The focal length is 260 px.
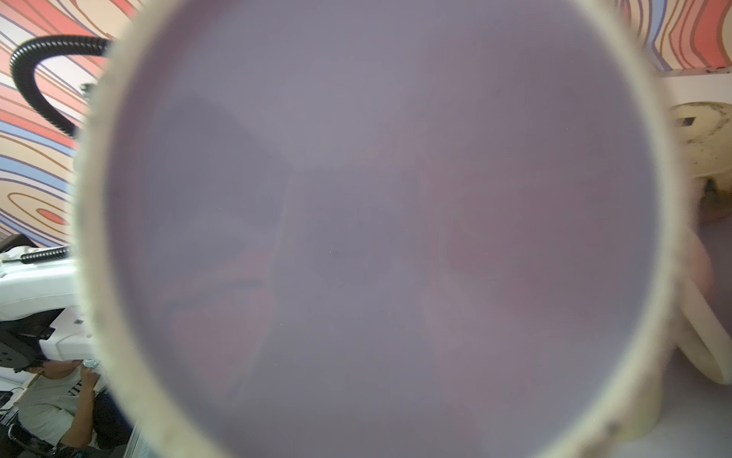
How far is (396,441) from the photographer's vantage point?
0.060 metres

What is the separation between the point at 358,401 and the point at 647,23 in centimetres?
61.9

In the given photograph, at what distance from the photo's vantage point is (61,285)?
0.250 m

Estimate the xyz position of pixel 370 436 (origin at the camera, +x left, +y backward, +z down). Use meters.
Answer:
(-0.004, -0.054, 0.041)

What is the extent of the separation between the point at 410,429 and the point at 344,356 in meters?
0.019

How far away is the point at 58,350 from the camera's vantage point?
1.018 feet

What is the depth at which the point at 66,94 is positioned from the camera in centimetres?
45.5

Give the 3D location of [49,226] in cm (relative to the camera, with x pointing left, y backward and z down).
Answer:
(62.0, -52.5, -0.3)

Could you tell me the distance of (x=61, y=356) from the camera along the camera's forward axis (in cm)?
31.5

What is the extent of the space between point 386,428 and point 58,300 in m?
0.363

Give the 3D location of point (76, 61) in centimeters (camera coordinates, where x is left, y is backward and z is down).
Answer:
(47.2, -43.9, -27.0)

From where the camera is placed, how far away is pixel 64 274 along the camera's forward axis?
0.248 m

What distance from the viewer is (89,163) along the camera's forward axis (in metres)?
0.096

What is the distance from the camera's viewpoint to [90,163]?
0.096 metres

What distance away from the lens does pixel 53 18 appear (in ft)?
1.366
